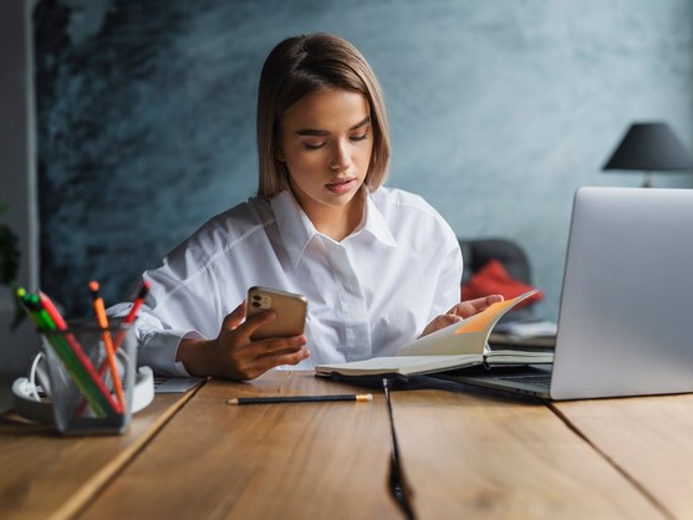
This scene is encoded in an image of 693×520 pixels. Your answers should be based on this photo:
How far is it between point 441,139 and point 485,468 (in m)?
4.48

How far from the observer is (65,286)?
539 centimetres

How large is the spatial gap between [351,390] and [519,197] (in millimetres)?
4043

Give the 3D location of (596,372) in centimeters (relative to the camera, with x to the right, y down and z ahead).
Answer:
(31, 14, 113)

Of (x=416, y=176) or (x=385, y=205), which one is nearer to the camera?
(x=385, y=205)

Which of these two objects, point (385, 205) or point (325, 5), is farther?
point (325, 5)

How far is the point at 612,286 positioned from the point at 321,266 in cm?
73

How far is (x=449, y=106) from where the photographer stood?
521 centimetres

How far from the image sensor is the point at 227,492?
0.77 metres

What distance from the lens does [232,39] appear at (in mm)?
5269

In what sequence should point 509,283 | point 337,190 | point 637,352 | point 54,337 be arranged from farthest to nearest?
point 509,283 > point 337,190 > point 637,352 > point 54,337

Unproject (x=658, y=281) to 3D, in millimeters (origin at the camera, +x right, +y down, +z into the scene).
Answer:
(371, 26, 1102)

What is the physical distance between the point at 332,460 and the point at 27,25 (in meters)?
5.14

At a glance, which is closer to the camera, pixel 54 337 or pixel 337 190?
pixel 54 337

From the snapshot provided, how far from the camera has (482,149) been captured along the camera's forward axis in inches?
204

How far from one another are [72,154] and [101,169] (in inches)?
7.8

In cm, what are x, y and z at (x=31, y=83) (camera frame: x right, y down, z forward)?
(-185, -103, 539)

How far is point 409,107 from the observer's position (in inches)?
206

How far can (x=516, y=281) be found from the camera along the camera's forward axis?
4386 millimetres

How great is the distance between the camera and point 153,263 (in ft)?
17.5

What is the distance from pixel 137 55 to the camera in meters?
5.29

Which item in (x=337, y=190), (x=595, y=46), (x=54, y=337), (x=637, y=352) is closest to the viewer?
(x=54, y=337)

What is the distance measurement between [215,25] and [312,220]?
379 centimetres
